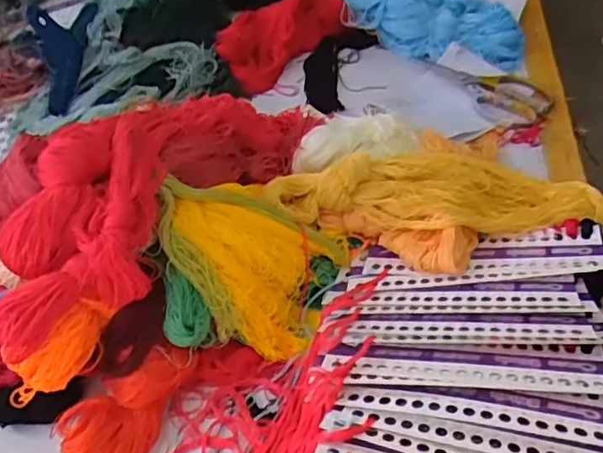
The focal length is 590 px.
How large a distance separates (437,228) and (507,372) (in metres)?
0.187

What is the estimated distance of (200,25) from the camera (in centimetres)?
100.7

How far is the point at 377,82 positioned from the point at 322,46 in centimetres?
15.6

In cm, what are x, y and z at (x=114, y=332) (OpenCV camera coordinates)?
(-18.4, 10.5, 58.5)

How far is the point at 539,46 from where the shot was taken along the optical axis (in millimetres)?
949

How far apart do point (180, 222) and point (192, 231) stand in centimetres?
1.4

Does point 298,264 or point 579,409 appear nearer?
point 579,409

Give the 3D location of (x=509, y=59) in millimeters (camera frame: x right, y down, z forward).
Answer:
(331, -266, 939)

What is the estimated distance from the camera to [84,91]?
0.917m

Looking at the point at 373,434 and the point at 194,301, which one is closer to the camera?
the point at 373,434

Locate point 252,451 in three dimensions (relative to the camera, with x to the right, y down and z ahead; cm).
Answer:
(-4.7, 21.3, 55.8)

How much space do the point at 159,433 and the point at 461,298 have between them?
12.80 inches

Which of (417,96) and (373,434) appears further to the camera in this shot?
(417,96)

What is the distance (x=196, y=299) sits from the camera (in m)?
0.586

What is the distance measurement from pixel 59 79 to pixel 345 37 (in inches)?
18.46

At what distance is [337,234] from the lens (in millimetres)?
688

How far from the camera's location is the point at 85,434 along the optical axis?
0.541 metres

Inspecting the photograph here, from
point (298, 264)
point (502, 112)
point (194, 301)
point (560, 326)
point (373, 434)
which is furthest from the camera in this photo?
point (502, 112)

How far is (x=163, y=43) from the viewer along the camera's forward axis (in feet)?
3.218

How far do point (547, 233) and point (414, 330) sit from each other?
0.212 m

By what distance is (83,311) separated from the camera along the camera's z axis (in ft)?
1.795

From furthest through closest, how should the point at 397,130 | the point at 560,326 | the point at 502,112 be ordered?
the point at 502,112, the point at 397,130, the point at 560,326

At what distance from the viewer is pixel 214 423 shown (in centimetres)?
58.2
